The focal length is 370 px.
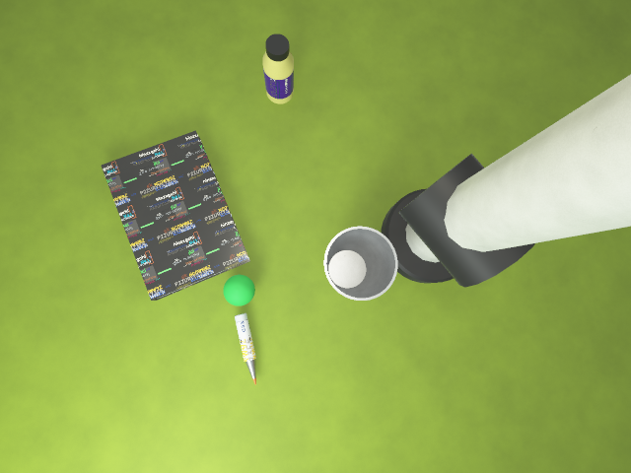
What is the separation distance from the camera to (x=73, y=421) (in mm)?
489

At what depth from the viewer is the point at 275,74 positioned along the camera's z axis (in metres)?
0.50

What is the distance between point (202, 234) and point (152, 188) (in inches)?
3.81

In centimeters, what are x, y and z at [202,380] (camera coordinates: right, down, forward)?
(-15.4, 19.7, 50.7)

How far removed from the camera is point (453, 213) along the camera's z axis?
36.5cm

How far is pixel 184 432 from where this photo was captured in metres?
0.50

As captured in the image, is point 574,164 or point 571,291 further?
point 571,291

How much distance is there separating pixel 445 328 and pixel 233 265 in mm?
318

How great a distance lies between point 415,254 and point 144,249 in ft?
1.23

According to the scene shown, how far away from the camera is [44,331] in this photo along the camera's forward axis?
50.4cm

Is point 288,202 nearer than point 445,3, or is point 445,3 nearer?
point 288,202

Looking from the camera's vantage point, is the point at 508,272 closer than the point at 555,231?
No

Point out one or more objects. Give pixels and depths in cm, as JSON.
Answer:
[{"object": "cup", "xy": [361, 263], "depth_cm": 54.2}, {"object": "marker", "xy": [246, 343], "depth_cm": 50.2}, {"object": "bottle", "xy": [278, 69], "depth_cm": 49.3}, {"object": "book", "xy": [175, 215], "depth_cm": 51.9}]

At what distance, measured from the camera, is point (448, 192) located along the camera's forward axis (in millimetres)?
381

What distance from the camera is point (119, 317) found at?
0.51 meters

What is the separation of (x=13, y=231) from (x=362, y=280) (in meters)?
0.50

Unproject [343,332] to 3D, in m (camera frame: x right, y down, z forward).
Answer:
(0.040, 0.137, 0.529)

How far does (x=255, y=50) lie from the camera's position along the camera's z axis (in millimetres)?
587
